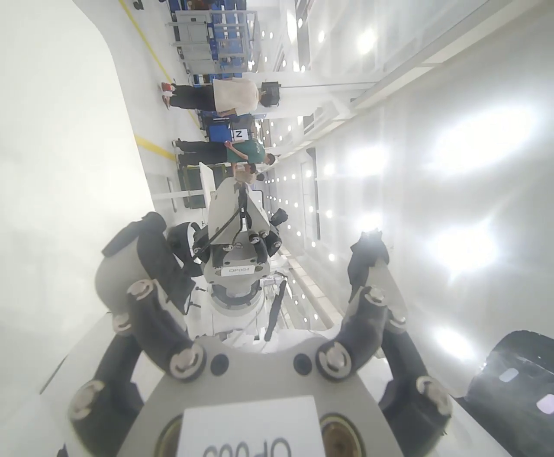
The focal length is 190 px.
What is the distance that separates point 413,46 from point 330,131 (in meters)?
2.054

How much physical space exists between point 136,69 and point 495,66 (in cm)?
371.3

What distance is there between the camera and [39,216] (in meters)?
0.232

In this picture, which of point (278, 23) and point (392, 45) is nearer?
point (392, 45)

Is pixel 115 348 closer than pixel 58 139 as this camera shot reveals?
Yes

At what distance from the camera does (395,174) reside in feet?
10.320

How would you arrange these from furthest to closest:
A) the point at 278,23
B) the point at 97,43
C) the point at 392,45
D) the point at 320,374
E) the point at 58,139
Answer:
the point at 278,23 > the point at 392,45 > the point at 97,43 > the point at 58,139 > the point at 320,374

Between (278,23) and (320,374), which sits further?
(278,23)

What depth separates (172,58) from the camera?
372.7cm

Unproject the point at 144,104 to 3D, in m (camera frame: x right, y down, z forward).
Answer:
(-1.390, -1.398, 2.194)

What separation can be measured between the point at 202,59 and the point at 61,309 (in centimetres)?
611.9

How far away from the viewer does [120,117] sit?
43.3 cm

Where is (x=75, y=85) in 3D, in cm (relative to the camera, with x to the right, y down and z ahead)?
(-30.9, -22.9, 31.1)

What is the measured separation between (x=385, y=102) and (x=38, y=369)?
441.3 centimetres

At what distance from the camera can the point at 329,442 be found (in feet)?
0.166

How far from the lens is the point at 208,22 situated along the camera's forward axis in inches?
165.79

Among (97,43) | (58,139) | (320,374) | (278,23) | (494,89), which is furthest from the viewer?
(278,23)

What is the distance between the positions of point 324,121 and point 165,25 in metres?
3.435

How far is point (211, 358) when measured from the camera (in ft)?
0.213

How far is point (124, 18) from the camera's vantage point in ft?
6.741

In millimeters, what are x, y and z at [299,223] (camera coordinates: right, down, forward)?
(1242, -130, 7174)

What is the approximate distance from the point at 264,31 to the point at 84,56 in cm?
703.3

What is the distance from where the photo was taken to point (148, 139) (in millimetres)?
2159
